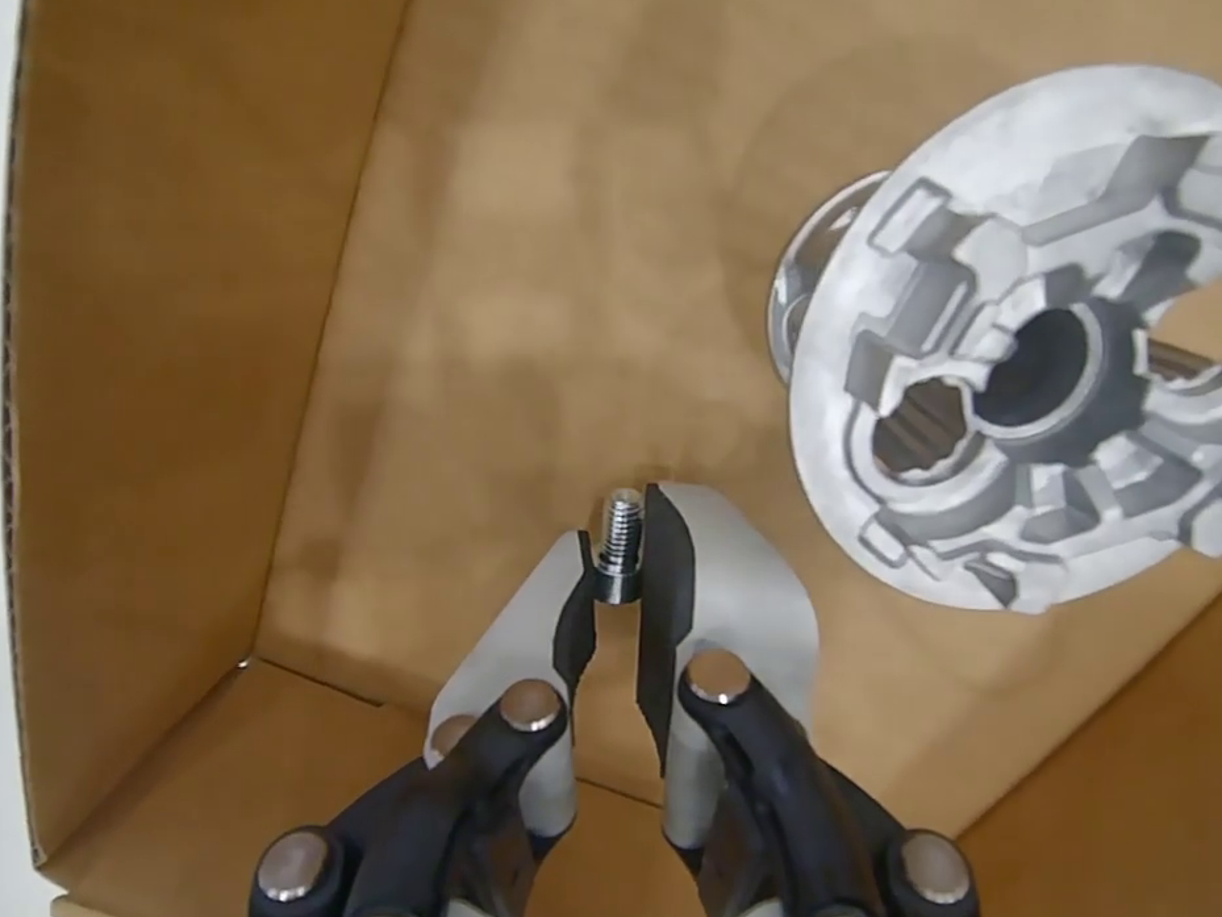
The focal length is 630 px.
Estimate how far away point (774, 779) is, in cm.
7.4
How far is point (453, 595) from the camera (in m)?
0.147
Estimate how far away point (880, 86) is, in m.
0.101
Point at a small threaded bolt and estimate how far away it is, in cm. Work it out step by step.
Position in the image: (616, 562)
Opposite edges: (612, 604), (621, 488)
Span in pixels = √((621 - 612)² + (604 - 488)²) = 116 px
Actual span ≈ 2.3 cm
Depth = focal length × actual span / span in pixels = 630 × 2.3 / 116 = 12.5 cm
